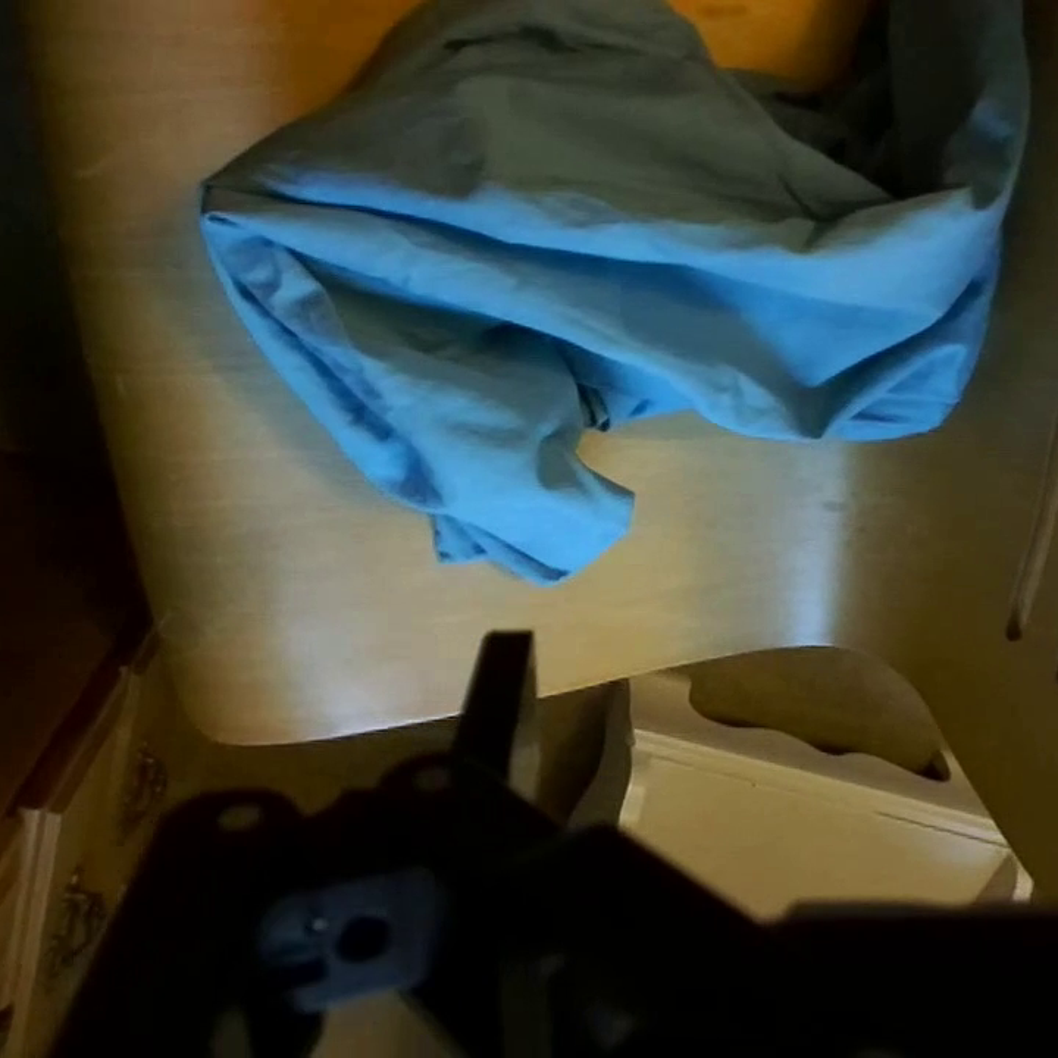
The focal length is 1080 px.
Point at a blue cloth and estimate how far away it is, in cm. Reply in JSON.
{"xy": [573, 240], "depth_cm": 36.9}
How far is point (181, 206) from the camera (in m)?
0.481
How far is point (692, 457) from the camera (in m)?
0.567
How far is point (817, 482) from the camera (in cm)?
57.1
